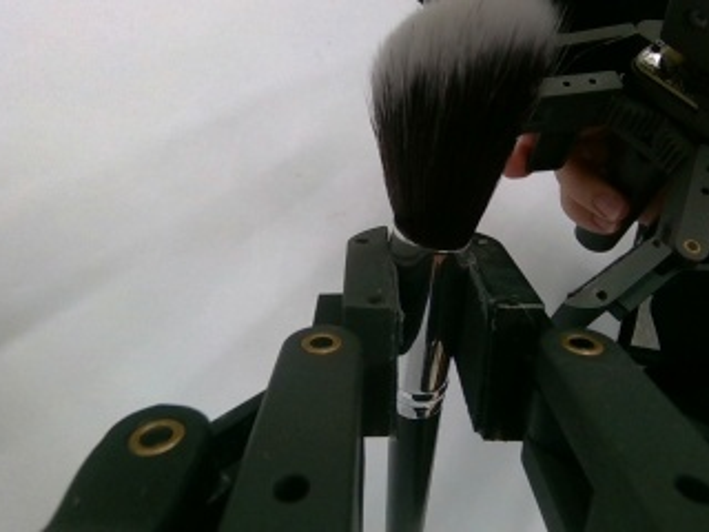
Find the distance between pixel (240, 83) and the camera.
12.4 in or so.

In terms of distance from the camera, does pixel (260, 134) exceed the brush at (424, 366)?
Yes

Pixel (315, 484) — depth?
That's 1.9 in.

